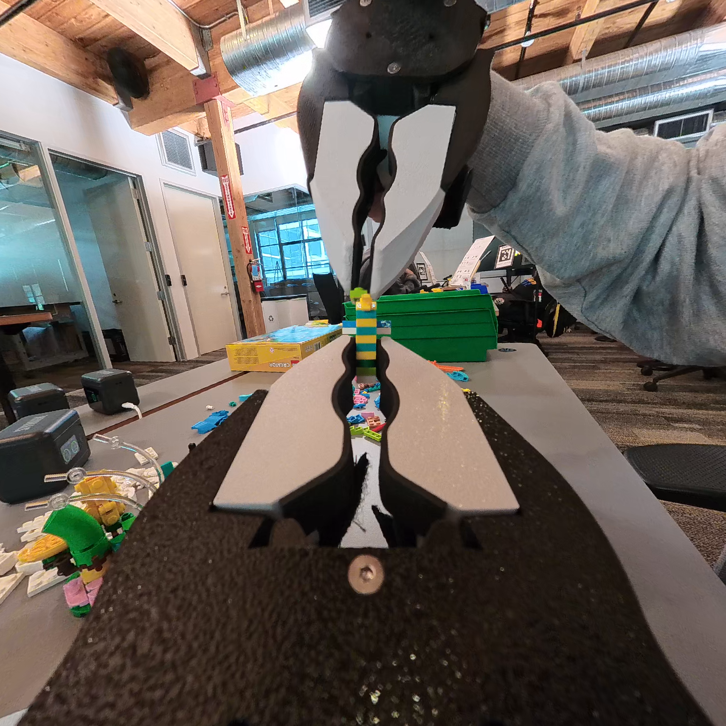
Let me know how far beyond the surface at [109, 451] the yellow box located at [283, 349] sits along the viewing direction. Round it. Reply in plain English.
The yellow box located at [283, 349] sits 26 cm further back.
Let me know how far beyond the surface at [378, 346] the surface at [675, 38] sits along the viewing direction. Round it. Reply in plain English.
The surface at [675, 38] sits 305 cm further back.
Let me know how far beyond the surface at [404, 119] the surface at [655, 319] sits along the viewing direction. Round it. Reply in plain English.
The surface at [655, 319] sits 11 cm further back.
